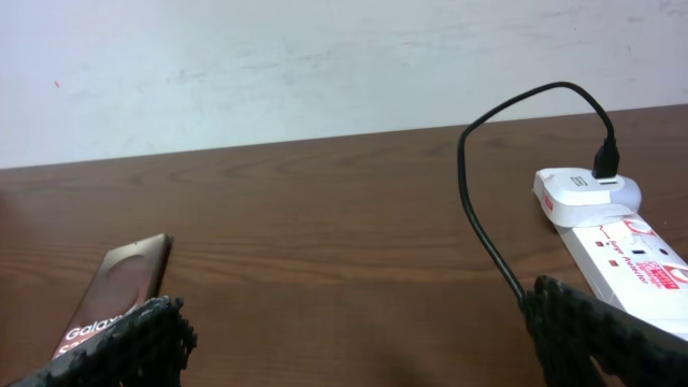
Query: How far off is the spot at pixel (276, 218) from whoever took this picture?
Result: approximately 44.0 cm
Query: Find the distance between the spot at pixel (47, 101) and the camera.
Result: approximately 69.1 cm
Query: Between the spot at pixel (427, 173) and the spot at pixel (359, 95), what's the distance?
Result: approximately 18.8 cm
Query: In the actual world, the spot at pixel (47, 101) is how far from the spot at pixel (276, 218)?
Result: approximately 60.5 cm
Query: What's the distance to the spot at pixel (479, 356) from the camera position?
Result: approximately 24.6 cm
